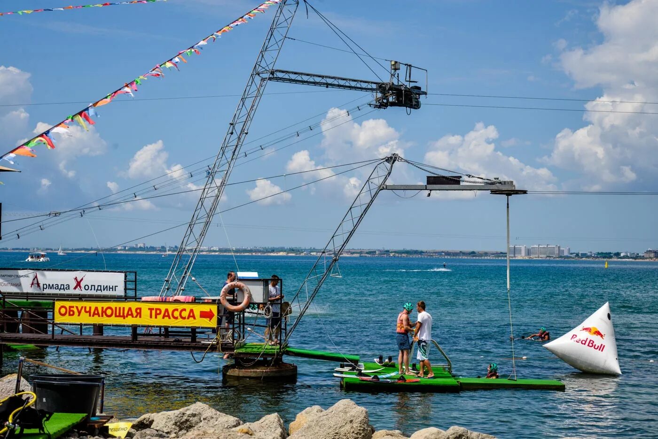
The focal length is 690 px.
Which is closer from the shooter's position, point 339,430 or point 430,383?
point 339,430

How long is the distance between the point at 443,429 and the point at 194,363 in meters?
13.2

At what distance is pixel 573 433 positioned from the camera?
701 inches

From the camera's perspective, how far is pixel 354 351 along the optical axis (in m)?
31.7

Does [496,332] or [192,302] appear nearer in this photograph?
[192,302]

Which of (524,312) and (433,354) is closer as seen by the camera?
(433,354)

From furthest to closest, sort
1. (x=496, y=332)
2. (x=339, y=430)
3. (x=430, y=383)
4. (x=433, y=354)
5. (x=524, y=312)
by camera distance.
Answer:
(x=524, y=312) > (x=496, y=332) > (x=433, y=354) > (x=430, y=383) > (x=339, y=430)

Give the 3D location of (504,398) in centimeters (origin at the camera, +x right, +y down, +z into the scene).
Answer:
(523, 535, 2073)

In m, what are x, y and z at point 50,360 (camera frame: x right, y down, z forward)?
(-10.99, 5.55, 27.34)

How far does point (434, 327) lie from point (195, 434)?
3186 centimetres

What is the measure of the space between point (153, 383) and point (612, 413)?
14.3m

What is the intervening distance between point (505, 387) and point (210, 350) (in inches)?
369

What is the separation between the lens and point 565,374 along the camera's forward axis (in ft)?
85.2

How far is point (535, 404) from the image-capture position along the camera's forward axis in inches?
803

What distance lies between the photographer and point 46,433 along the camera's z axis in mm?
10703

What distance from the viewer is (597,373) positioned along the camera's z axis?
2598 centimetres

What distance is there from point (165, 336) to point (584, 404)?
45.4 ft

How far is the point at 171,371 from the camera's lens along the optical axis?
25703 millimetres

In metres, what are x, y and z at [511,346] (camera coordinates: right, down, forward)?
(9.13, 6.37, 34.69)

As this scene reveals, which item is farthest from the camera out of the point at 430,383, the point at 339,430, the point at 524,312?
the point at 524,312

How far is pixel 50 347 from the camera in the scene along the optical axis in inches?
1216

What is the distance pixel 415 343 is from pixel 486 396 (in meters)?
3.68

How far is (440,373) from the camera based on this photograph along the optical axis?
22.3 m
